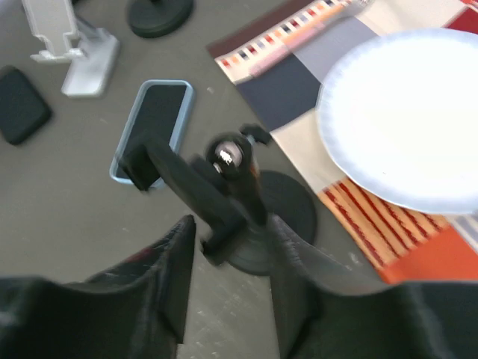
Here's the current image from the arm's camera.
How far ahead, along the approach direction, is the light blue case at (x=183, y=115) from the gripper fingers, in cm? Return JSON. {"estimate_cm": 22.8}
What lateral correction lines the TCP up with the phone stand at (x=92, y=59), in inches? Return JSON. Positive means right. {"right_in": -8.9}
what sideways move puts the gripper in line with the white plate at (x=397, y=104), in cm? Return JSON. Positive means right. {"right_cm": 17.4}
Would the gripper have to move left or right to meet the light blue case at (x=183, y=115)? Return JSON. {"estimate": "left"}
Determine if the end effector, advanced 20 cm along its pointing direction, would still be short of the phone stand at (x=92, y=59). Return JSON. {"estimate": true}
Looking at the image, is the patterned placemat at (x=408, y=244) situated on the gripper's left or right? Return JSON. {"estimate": "right"}
